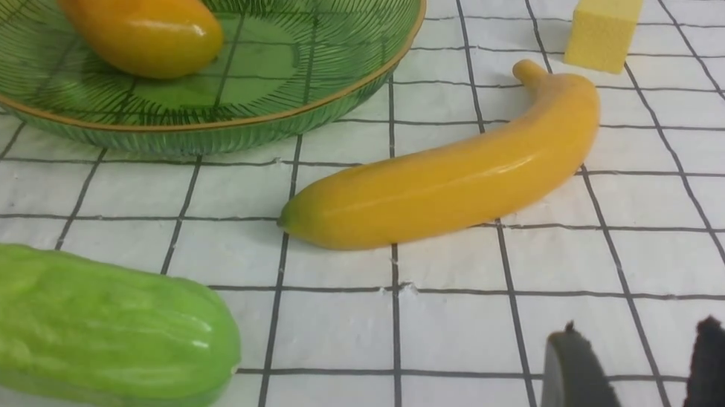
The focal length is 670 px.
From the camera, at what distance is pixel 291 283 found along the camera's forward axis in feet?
0.935

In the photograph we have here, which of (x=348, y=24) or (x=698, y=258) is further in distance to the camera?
(x=348, y=24)

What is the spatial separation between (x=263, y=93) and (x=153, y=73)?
0.061 meters

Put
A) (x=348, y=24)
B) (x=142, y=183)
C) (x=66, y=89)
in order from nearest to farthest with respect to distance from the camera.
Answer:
1. (x=142, y=183)
2. (x=66, y=89)
3. (x=348, y=24)

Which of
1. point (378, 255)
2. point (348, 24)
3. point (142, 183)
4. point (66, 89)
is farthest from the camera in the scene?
point (348, 24)

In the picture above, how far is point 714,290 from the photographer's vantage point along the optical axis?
0.284 meters

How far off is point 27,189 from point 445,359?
0.706ft

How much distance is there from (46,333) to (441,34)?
0.316 meters

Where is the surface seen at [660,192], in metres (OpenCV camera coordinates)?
(0.147, -0.005, 0.330)

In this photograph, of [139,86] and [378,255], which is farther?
[139,86]

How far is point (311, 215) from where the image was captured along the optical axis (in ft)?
0.945

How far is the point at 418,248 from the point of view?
30.1 cm

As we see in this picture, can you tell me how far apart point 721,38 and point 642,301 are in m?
0.256

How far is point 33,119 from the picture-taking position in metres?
0.320

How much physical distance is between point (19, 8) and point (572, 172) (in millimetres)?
331

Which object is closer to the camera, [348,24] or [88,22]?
[88,22]

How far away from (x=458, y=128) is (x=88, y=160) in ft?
0.632

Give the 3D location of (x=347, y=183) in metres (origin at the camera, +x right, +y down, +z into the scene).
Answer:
(-0.006, -0.009, 0.291)

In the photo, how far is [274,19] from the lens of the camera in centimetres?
45.2

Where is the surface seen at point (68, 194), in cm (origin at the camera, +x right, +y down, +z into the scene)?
(-14.0, -0.4, 32.6)

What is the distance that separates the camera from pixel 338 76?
403 mm

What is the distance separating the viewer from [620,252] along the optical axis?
0.984 ft

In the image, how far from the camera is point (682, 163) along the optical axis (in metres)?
0.347
